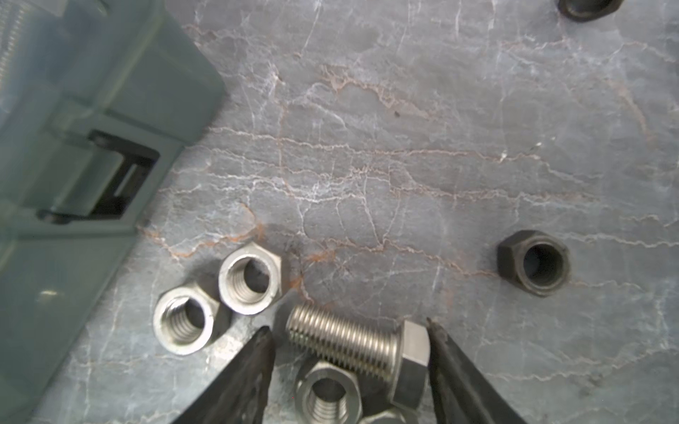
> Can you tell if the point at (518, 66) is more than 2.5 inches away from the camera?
yes
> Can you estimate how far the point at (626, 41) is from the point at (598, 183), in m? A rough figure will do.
0.06 meters
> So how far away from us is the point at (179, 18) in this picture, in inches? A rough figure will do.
4 inches
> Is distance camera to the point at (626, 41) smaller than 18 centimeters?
yes
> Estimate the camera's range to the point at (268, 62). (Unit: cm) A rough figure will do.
11 centimeters
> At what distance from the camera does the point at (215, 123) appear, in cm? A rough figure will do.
11 centimeters
